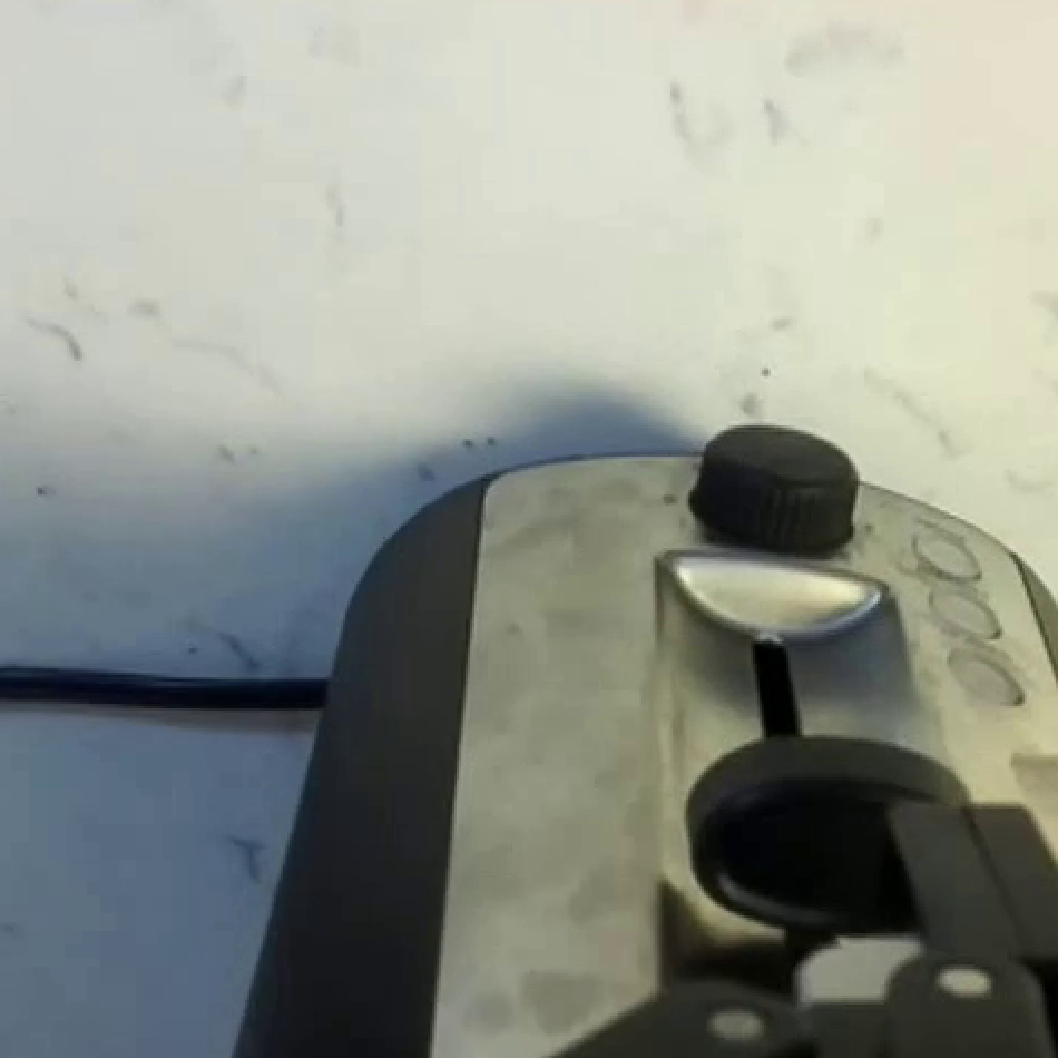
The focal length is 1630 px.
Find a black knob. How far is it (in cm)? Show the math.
Position in the image: (774, 500)
Opposite edges: (698, 473), (853, 504)
Size in pixels = √((853 - 698)² + (504 - 473)²) = 158 px
Real size ≈ 2.6 cm
Distance from the camera = focal length × real size / size in pixels = 1630 × 2.6 / 158 = 26.8 cm
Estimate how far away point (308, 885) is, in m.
0.217
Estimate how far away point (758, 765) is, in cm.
20.8
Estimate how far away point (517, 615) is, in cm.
25.2
